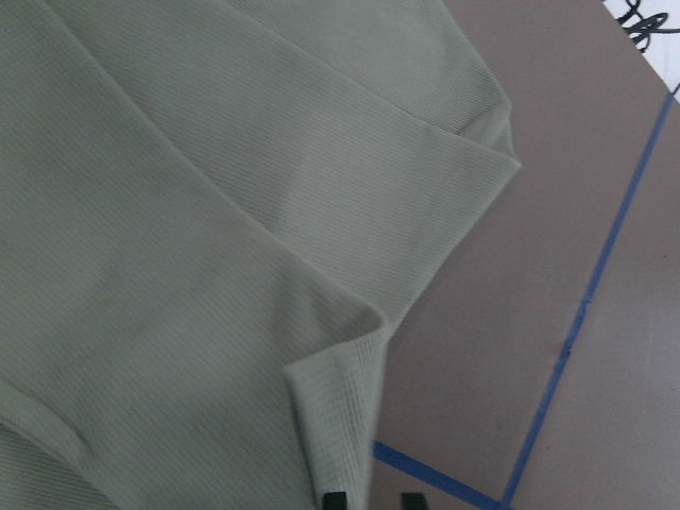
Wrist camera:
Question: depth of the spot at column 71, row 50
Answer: Approx. 0.231 metres.

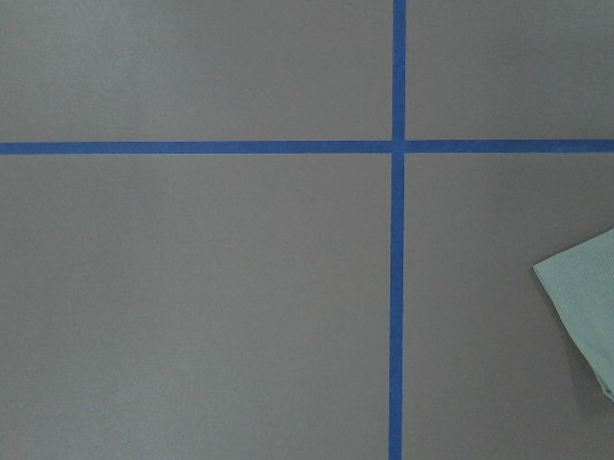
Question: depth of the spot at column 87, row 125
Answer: Approx. 0.386 metres.

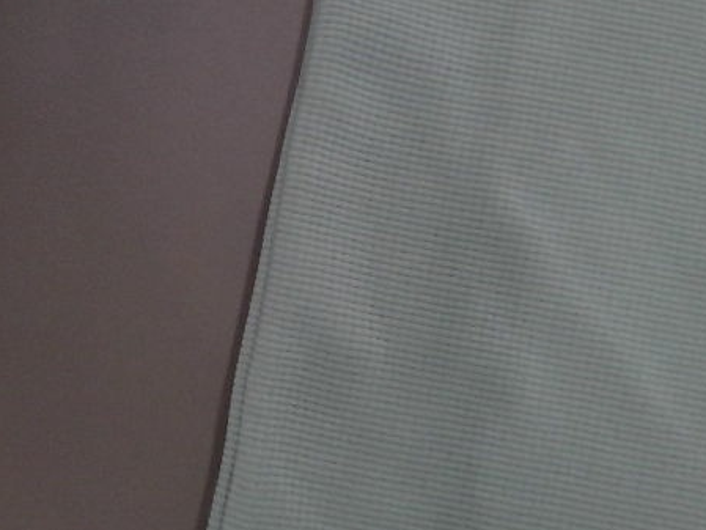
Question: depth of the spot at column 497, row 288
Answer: Approx. 0.194 metres.

